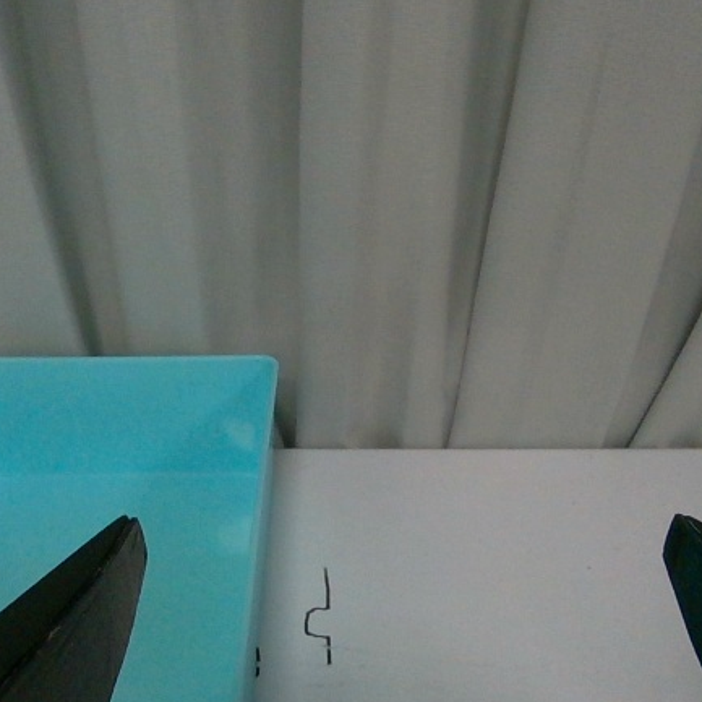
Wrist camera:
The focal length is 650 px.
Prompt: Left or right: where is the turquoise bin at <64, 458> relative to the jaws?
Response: Left.

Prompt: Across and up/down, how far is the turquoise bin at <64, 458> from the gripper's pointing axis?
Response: 21.6 centimetres to the left, 22.4 centimetres down.

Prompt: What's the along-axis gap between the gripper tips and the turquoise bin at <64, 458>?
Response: 32.1 centimetres.

